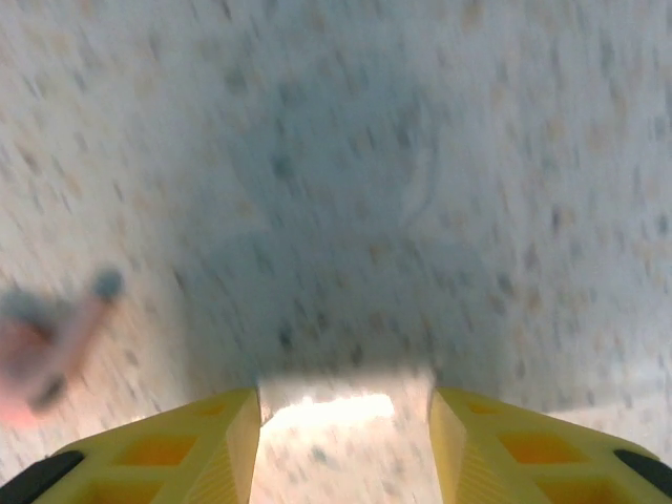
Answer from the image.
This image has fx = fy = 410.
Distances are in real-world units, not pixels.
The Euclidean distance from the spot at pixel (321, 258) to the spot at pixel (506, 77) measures 5 cm.
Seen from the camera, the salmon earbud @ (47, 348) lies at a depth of 9 cm.
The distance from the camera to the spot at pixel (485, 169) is 8 cm.
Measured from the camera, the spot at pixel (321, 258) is 8 cm away.
